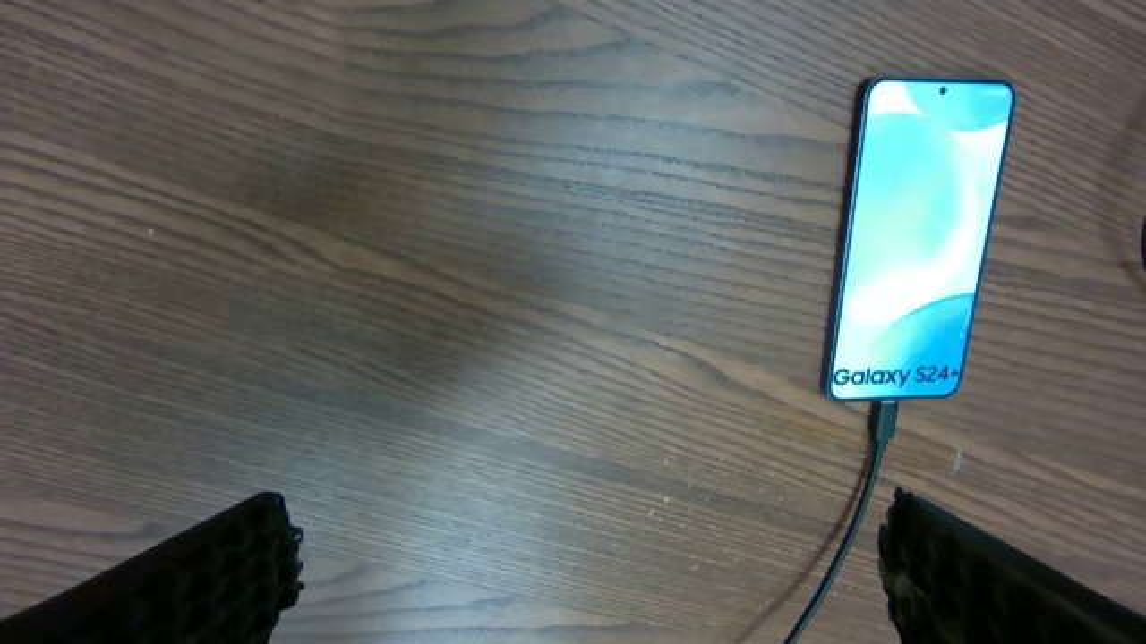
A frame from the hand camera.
the phone z distance from camera (cm) ... 27
the phone len (cm) ... 16
